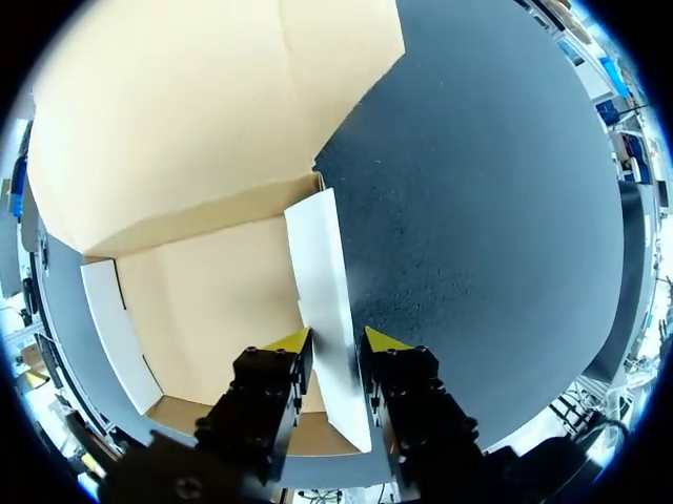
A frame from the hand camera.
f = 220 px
Is the gap between the camera and the spot at (393,352) smaller than 15 centimetres?
A) No
B) Yes
B) Yes

what depth is the spot at (434,243) at
A) 21.8 centimetres
B) 6.6 centimetres
C) 12.0 centimetres
C) 12.0 centimetres

Now determine: the spot at (437,125) or the spot at (462,422), which is farther from the camera?
A) the spot at (437,125)
B) the spot at (462,422)
A) the spot at (437,125)

Estimate how far from the lens the spot at (217,273) is.
A) 17.3 centimetres
B) 24.5 centimetres
C) 8.5 centimetres
D) 12.1 centimetres
D) 12.1 centimetres

